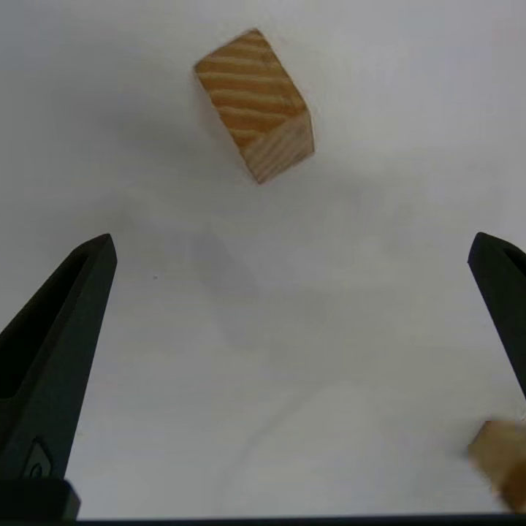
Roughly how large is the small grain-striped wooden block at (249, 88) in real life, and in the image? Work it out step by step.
Real size: about 4.6 cm
Edge pixels: (225, 45), (293, 165)
Size in pixels = sqrt((293 - 225)^2 + (165 - 45)^2) = 138 px
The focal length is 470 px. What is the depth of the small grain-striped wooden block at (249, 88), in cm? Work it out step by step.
Depth = focal length * real size / size in pixels = 470 * 4.6 / 138 = 15.7 cm
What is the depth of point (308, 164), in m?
0.178
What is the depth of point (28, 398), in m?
0.073
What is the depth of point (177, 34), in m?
0.147
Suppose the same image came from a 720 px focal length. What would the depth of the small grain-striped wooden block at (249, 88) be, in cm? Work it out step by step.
Depth = focal length * real size / size in pixels = 720 * 4.6 / 138 = 24.0 cm
